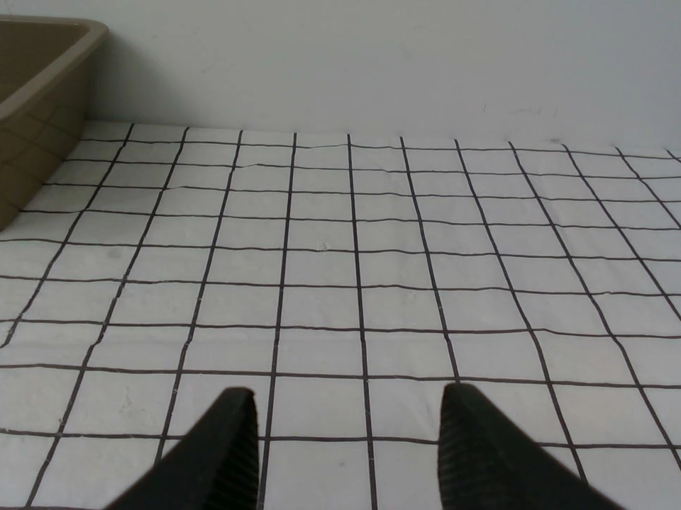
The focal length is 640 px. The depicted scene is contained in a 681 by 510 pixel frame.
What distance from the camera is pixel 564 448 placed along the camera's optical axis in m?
0.300

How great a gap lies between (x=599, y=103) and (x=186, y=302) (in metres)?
0.401

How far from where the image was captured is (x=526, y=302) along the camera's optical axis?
0.392 meters

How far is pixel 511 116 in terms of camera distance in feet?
1.893

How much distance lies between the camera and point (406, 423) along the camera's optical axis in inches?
12.03

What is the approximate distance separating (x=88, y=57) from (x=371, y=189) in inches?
9.18

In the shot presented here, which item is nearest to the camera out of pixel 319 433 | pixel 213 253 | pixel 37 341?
pixel 319 433

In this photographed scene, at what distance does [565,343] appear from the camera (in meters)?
0.361

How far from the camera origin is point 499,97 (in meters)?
0.566

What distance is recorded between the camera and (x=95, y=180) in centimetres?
49.2

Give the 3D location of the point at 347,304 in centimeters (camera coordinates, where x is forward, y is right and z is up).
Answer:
(38.3, 0.4, -2.9)

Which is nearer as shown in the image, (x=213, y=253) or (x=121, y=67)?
(x=213, y=253)

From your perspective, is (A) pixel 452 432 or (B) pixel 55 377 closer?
(A) pixel 452 432

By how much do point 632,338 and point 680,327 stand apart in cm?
3.5

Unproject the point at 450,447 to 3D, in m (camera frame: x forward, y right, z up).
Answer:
(0.111, 0.019, -0.033)

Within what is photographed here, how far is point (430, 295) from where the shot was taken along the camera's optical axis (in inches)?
15.49

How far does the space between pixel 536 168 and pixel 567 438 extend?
11.75 inches

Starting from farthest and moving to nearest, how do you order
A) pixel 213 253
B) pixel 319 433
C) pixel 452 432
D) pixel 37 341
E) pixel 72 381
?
pixel 213 253, pixel 37 341, pixel 72 381, pixel 319 433, pixel 452 432

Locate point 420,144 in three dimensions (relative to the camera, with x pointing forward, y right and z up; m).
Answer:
(0.579, 0.071, 0.099)

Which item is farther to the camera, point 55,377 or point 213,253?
point 213,253

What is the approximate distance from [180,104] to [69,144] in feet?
0.343

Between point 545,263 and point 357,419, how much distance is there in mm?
192

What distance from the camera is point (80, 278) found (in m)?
0.390
